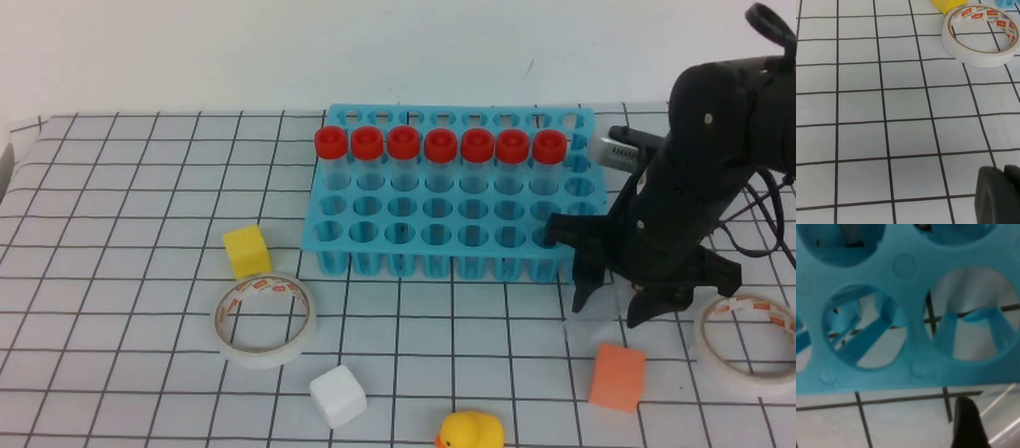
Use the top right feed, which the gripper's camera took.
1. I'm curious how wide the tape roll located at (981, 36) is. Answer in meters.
The tape roll located at (981, 36) has a width of 0.093m.
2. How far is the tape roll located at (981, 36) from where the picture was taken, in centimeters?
The camera sees the tape roll located at (981, 36) at a depth of 37.7cm.
